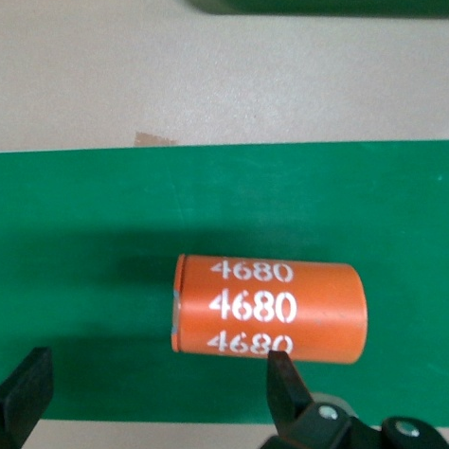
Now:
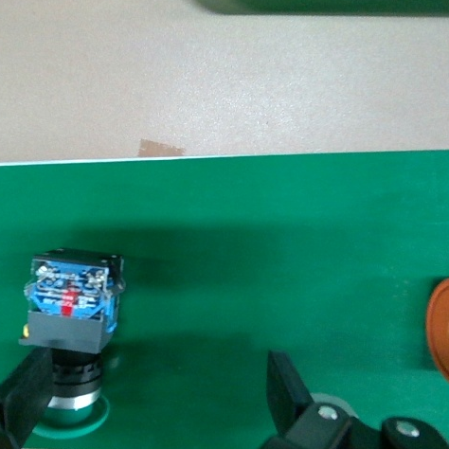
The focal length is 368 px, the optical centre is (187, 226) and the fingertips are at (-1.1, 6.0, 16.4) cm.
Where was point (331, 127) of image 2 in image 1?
[314, 120]
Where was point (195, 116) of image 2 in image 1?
[187, 109]
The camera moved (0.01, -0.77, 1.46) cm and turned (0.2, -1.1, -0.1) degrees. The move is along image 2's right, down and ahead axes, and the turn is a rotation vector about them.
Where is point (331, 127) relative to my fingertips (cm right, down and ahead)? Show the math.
Match in image 1: (314, 120)
Lens distortion: small
With the camera's turn undone = (314, 120) rotated by (-0.2, 1.1, 0.1) degrees = (322, 121)
Disparity in x = 322 − 331 = -9 px, too small to triangulate
Estimated depth ≈ 22.5 cm
Right of the camera = (x − centre x) × depth / focal length = (331 − 187) × 22.5 / 368 = 8.8 cm
Down from the camera = (y − centre y) × depth / focal length = (127 − 226) × 22.5 / 368 = -6.1 cm
Offset = (right, down, depth) − fingertips = (8.8, -6.1, 22.5) − (-1.1, 6.0, 16.4) = (9.9, -12.1, 6.1) cm
Would closing now pinch that exact spot? no
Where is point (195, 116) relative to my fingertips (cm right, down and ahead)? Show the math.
Match in image 1: (187, 109)
Lens distortion: small
With the camera's turn undone = (187, 109) rotated by (-0.2, 1.1, 0.1) degrees = (194, 110)
Disparity in y = 110 − 116 = -6 px, too small to triangulate
Estimated depth ≈ 23.1 cm
Right of the camera = (x − centre x) × depth / focal length = (195 − 187) × 23.1 / 368 = 0.5 cm
Down from the camera = (y − centre y) × depth / focal length = (116 − 226) × 23.1 / 368 = -6.9 cm
Offset = (right, down, depth) − fingertips = (0.5, -6.9, 23.1) − (-1.1, 6.0, 16.4) = (1.6, -12.9, 6.7) cm
Would closing now pinch that exact spot? no
